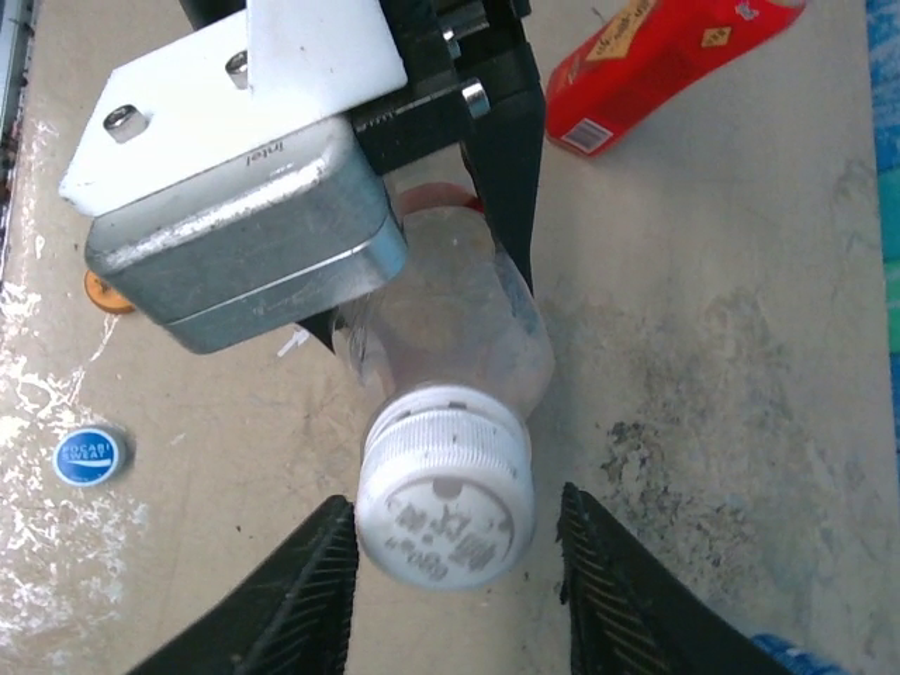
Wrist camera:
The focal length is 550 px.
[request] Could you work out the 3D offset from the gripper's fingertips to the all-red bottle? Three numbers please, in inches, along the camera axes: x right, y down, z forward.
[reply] (4.5, -7.5, 8.1)
